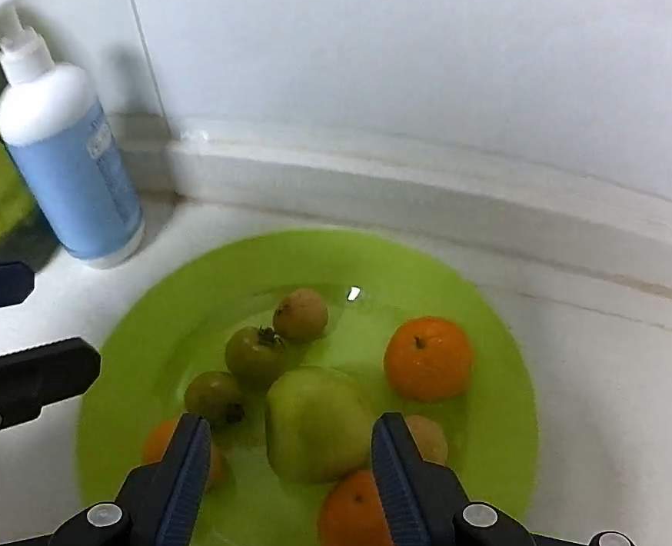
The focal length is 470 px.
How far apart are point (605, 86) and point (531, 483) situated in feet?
0.643

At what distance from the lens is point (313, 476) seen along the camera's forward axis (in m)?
0.174

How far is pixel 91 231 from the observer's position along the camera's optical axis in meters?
0.260

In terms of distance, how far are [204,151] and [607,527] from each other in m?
0.322

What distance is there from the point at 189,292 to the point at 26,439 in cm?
12.9

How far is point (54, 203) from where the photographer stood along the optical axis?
0.238m

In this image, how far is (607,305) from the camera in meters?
0.266

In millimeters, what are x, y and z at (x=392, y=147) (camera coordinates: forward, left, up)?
(273, -34, 74)

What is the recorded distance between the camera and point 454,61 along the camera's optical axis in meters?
0.223

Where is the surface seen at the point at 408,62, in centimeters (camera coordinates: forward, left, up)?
(23.1, -4.0, 11.0)

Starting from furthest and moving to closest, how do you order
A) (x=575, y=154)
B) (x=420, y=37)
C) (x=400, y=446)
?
1. (x=575, y=154)
2. (x=420, y=37)
3. (x=400, y=446)

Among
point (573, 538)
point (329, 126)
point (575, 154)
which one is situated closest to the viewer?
point (573, 538)

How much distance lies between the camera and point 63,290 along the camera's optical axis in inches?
11.06

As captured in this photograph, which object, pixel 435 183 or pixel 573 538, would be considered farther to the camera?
pixel 435 183

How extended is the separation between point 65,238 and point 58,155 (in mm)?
69

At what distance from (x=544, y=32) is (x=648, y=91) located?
65 mm

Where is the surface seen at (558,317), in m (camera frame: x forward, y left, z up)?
(0.261, -0.134, -0.025)

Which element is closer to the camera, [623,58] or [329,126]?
[623,58]

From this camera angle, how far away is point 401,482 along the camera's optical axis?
8.8cm

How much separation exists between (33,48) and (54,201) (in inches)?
3.57

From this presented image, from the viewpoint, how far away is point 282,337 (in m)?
0.235

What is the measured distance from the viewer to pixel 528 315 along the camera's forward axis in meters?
0.263

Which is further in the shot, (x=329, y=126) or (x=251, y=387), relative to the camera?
(x=329, y=126)
